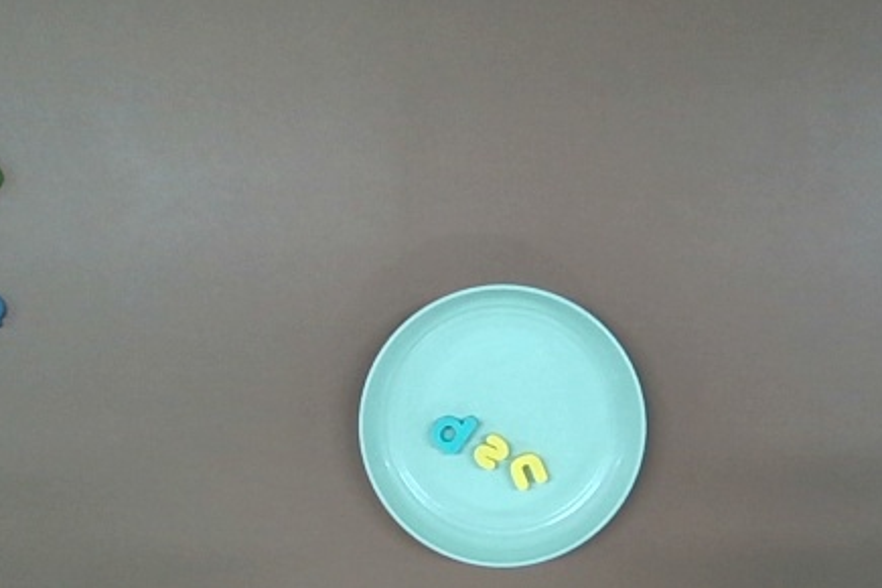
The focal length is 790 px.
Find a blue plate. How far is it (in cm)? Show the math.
Location: (513, 359)
Opposite edges: (359, 426), (645, 426)
Apparent span = 645 - 359 = 286 px
Physical span: about 19.9 cm
Depth = focal length * physical span / apparent span = 790 * 19.9 / 286 = 55.0 cm
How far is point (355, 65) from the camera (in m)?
0.537
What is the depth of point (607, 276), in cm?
55.4
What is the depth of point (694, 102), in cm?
53.7
